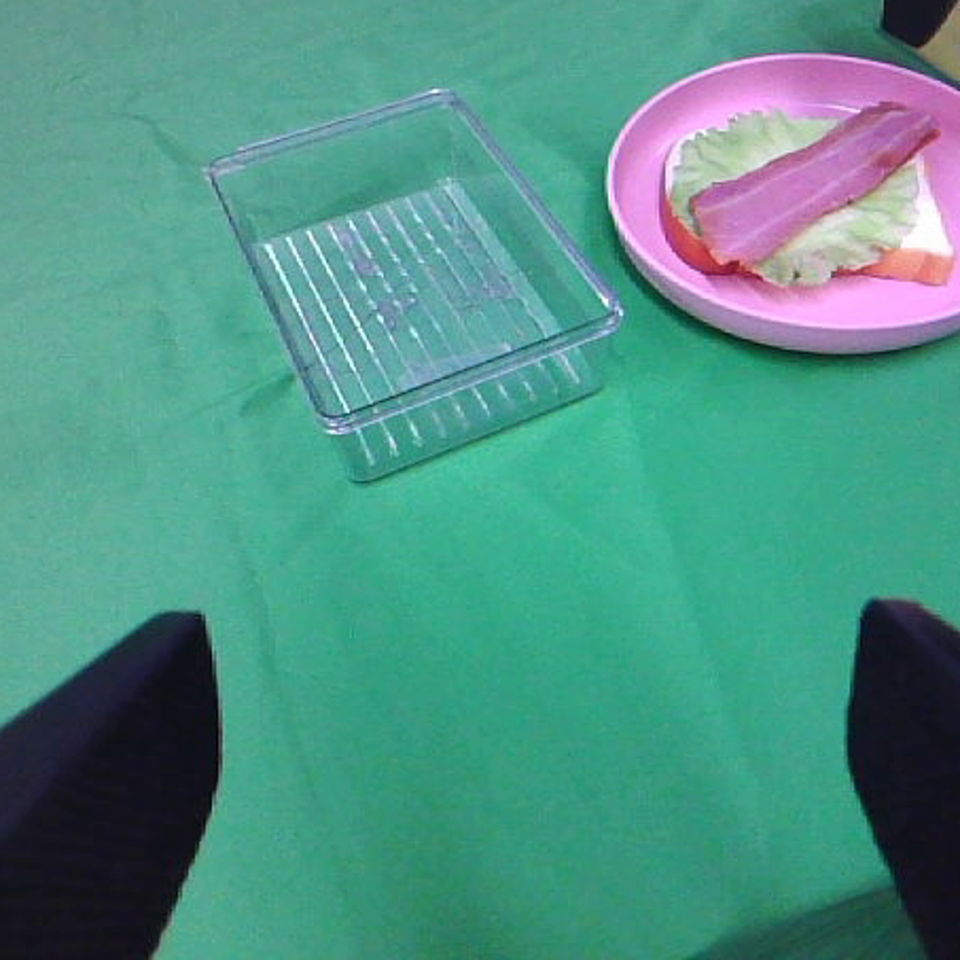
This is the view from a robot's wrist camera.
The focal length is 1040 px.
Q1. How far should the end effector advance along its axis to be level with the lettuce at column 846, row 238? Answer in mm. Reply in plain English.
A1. In the pointing direction, the distance still to close between the jaws and the lettuce at column 846, row 238 is 384 millimeters.

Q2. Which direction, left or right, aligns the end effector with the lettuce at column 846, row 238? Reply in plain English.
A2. To center on the lettuce at column 846, row 238, the arm must translate right.

